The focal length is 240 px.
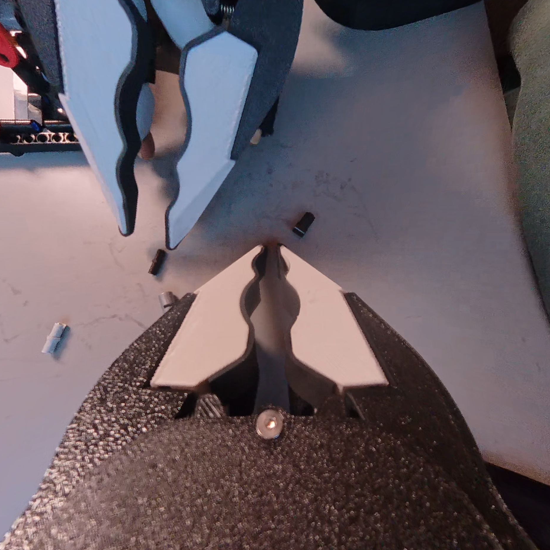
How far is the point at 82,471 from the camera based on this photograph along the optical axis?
49 millimetres

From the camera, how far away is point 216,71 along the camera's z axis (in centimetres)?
9.2

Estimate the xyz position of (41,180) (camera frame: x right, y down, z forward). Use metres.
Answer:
(-0.149, -0.061, 0.152)

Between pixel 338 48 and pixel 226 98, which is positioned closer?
pixel 226 98

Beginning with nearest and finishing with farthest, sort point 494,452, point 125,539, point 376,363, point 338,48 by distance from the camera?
point 125,539 < point 376,363 < point 494,452 < point 338,48

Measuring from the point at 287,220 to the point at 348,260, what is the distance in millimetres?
49

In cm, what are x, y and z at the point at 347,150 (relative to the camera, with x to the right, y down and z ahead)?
(5.3, -9.1, 17.2)

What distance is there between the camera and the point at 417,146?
177 mm

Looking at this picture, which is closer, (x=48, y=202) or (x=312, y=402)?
(x=312, y=402)

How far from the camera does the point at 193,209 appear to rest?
0.124 metres

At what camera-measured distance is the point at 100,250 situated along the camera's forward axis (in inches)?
5.80

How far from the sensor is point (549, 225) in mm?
150

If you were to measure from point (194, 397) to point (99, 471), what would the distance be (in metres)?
0.021

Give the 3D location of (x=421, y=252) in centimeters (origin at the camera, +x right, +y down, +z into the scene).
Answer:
(10.0, -1.6, 16.2)

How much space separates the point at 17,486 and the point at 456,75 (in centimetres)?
39.2

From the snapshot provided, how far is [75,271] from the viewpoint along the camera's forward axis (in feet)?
0.472

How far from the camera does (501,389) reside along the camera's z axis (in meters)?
0.148

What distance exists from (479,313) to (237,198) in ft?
0.582

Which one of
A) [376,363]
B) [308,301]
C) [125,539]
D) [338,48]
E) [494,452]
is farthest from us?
[338,48]

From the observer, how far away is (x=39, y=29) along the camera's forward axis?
83 mm

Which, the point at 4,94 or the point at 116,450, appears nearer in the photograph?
the point at 116,450

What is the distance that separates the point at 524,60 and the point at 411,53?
75 mm

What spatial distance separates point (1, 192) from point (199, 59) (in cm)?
15.6
